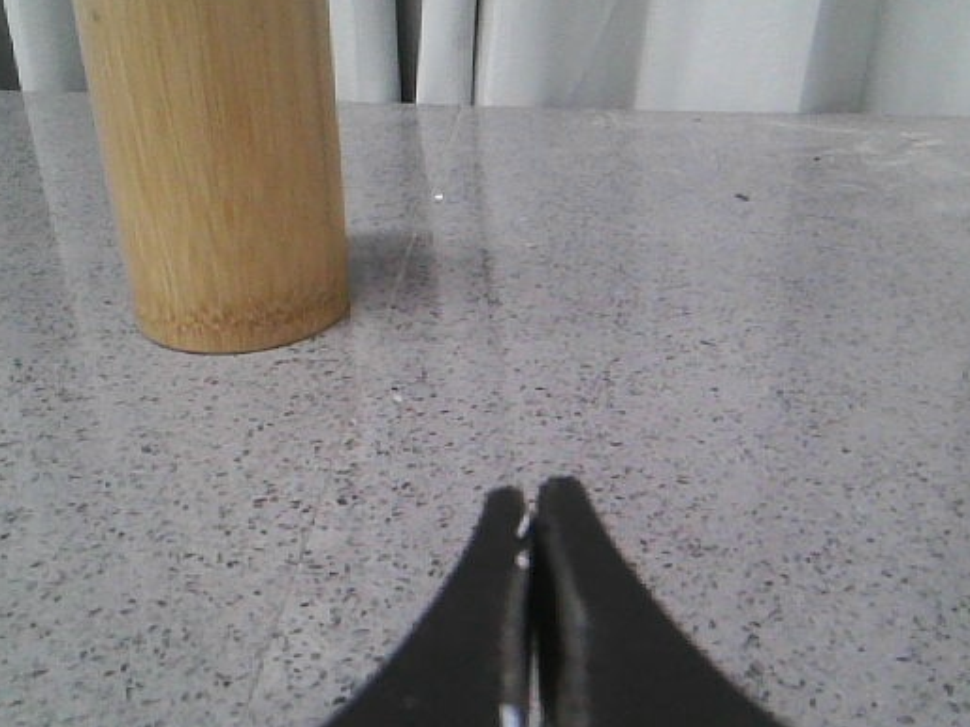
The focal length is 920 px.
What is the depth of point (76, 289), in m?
0.373
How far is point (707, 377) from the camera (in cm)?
32.1
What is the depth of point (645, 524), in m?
0.247
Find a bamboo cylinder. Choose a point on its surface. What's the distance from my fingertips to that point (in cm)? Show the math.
Where the fingertips would meet: pixel (552, 554), depth ~ 11.7 cm
Bamboo cylinder: pixel (202, 38), depth ~ 28.2 cm
Ahead = object depth - fingertip depth = 28.2 - 11.7 = 16.5 cm
Right of the fingertips ~ -10.1 cm
Down from the fingertips ~ -11.1 cm
Total distance = sqrt(ahead**2 + right**2 + down**2) = sqrt(16.5**2 + (-10.1)**2 + (-11.1)**2) = 22.3 cm
